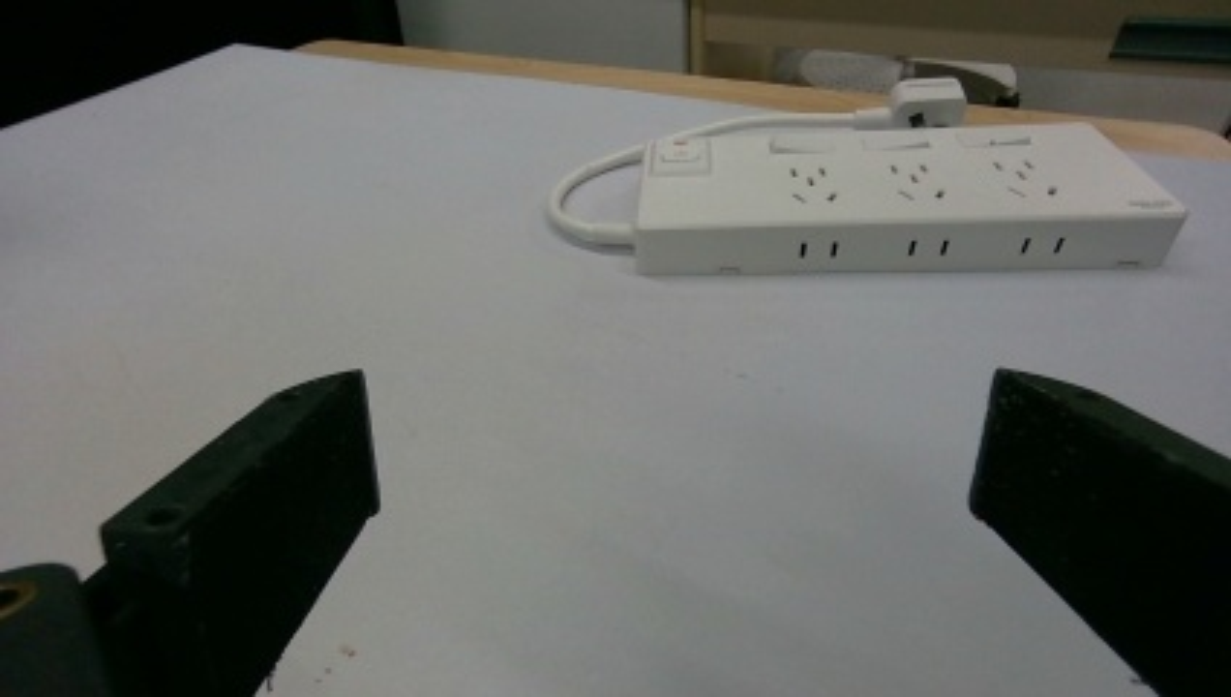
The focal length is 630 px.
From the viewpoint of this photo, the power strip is 260 mm away.
